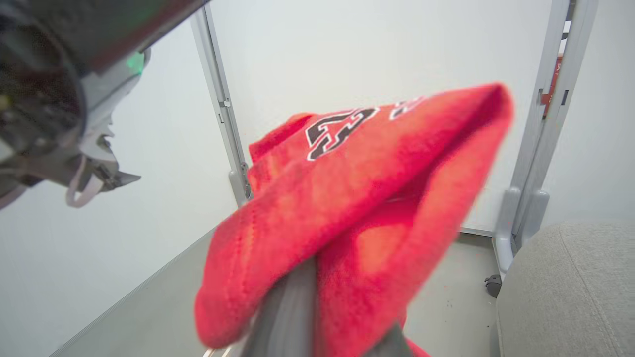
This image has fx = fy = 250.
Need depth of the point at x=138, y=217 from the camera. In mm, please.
656 millimeters.
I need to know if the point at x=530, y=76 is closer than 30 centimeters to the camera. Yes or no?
No.
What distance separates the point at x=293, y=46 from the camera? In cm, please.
74.9 centimeters.
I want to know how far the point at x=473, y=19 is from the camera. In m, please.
0.549 meters.
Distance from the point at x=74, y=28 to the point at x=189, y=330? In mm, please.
780 millimeters.
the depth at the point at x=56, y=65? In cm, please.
6.1 centimeters.
